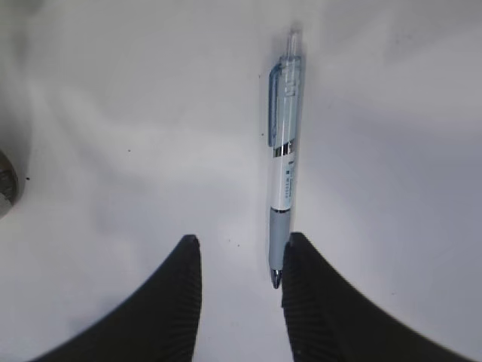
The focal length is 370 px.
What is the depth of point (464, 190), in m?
0.193
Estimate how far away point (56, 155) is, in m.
0.244
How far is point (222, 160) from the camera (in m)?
0.218
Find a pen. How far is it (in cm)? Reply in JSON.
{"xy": [285, 75], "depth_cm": 18.6}
